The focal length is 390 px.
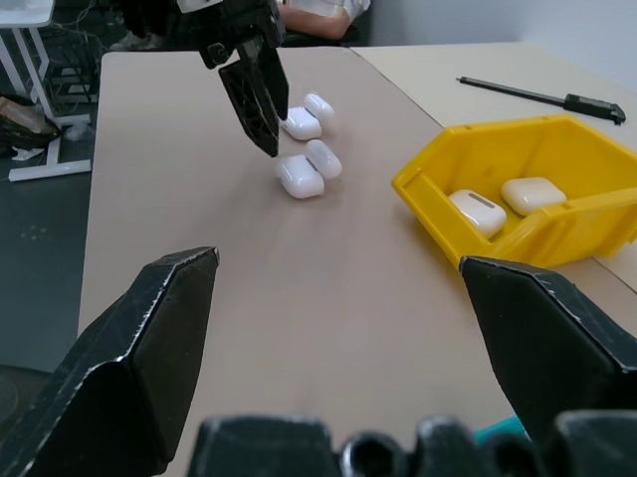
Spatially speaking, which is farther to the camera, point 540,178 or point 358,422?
point 540,178

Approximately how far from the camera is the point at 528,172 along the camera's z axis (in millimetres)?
367

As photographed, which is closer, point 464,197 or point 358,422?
point 358,422

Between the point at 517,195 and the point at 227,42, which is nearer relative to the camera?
the point at 227,42

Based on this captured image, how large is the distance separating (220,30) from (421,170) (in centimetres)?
17.7

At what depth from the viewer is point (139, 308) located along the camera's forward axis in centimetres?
6.4

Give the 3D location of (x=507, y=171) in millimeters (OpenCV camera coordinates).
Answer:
(176, -61, 356)

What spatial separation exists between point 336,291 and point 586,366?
21.5cm

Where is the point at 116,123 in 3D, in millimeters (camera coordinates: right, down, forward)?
(-213, -126, 428)

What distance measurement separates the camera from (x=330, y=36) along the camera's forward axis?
3.448ft

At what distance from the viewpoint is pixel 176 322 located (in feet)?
0.23

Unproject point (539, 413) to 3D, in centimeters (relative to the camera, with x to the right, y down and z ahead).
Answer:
(4.1, 3.2, 7.1)

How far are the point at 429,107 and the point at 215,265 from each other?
0.49 meters

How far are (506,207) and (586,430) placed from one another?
33.9 centimetres

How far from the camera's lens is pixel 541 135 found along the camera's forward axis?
34.7 centimetres

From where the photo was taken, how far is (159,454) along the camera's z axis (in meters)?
0.07

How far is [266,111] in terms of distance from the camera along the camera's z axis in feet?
0.91

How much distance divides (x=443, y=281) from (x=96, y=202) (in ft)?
0.93

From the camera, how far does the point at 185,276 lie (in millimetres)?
76

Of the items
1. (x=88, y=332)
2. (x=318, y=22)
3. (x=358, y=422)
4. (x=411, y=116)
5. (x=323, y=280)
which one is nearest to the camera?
(x=88, y=332)

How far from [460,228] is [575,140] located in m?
0.16

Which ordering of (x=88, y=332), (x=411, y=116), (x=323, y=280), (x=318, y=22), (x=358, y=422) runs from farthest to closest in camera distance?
(x=318, y=22) → (x=411, y=116) → (x=323, y=280) → (x=358, y=422) → (x=88, y=332)

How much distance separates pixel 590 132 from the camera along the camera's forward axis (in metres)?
0.33
